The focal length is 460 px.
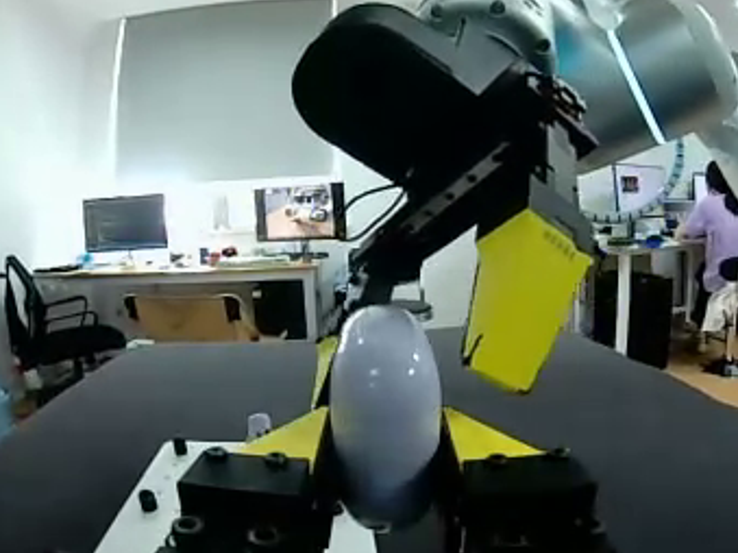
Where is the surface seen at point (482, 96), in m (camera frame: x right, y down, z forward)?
(0.044, -0.070, 0.167)

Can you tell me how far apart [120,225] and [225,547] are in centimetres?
293.1

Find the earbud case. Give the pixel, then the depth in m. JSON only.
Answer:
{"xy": [386, 401], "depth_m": 0.097}

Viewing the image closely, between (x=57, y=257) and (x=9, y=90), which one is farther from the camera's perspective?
(x=57, y=257)

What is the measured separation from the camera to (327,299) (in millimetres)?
2623

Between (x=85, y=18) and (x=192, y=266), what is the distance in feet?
6.753

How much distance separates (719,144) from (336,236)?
2.275 meters

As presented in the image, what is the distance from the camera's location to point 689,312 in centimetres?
276.3

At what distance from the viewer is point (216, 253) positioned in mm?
2435

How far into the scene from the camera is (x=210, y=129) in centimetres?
273.7

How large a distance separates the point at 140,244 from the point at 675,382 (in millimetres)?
2812

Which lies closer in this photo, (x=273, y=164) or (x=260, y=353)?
(x=260, y=353)

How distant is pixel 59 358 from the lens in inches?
74.20

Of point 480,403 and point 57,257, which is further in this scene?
point 57,257

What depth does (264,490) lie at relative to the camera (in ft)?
0.248

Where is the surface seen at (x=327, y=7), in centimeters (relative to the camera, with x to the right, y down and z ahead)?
(-29.3, -179.5, 269.4)

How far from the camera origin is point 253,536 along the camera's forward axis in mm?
69

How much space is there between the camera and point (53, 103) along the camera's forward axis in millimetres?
2302
